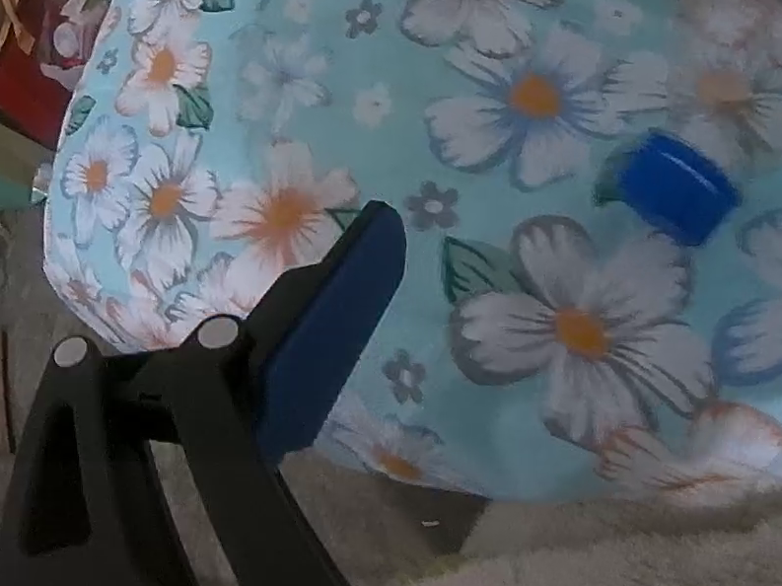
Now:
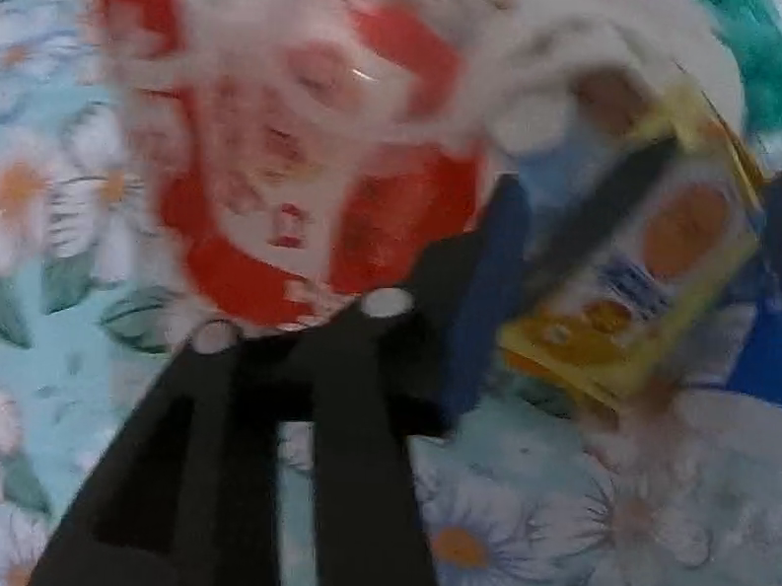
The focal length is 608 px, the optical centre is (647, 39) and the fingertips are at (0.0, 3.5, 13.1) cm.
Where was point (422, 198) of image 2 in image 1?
out of view
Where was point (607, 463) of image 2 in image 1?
[702, 31]
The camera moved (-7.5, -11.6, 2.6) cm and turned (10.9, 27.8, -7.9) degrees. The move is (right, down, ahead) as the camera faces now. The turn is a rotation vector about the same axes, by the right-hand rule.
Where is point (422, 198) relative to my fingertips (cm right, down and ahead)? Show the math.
In image 1: out of view, so can't triangulate
Estimated depth: about 20.7 cm
Right of the camera: about -8.3 cm
Down from the camera: about 5.8 cm
From the fingertips = (right, down, depth) - fingertips = (-8.3, 5.8, 20.7) - (0.0, 3.5, 13.1) = (-8.3, 2.3, 7.6) cm
Would the fingertips close on that exact spot? no
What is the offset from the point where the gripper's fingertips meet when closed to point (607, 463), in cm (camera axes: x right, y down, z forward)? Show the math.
In image 1: (702, 31)
Lens distortion: too large to triangulate
Estimated depth: about 17.6 cm
Right of the camera: about -1.4 cm
Down from the camera: about 15.0 cm
From the fingertips = (right, down, depth) - fingertips = (-1.4, 15.0, 17.6) - (0.0, 3.5, 13.1) = (-1.4, 11.5, 4.5) cm
Would the fingertips close on that exact spot? no
